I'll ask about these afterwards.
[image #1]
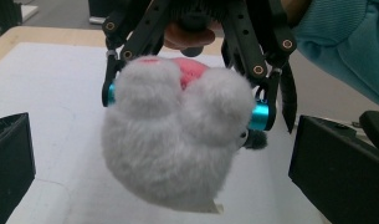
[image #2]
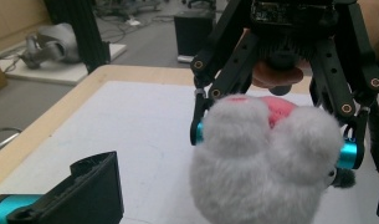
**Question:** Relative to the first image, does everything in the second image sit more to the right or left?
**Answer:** right

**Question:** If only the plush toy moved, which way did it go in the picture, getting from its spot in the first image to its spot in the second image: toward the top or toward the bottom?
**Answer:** toward the bottom

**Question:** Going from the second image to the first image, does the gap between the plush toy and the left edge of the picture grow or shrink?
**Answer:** shrink

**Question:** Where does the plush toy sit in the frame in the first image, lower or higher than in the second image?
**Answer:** higher

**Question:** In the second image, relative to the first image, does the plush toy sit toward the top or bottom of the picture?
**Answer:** bottom

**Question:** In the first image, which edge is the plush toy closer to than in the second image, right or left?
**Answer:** left

